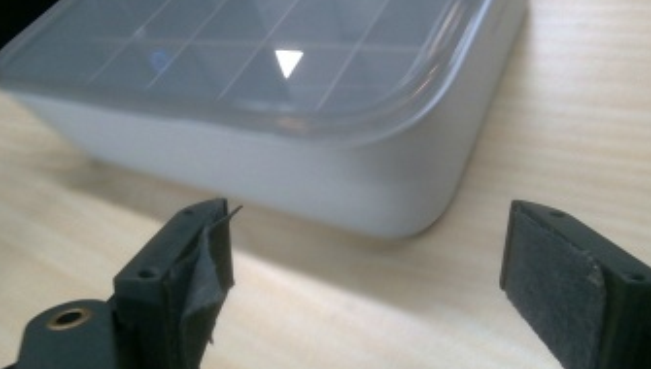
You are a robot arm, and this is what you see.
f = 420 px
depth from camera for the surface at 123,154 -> About 10.7 in from the camera.
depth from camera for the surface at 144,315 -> About 2.6 in from the camera.
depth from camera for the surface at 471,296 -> About 7.3 in from the camera.
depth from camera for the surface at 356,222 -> About 8.3 in from the camera.
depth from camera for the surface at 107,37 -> About 11.2 in from the camera.
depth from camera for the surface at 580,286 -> About 2.9 in from the camera.
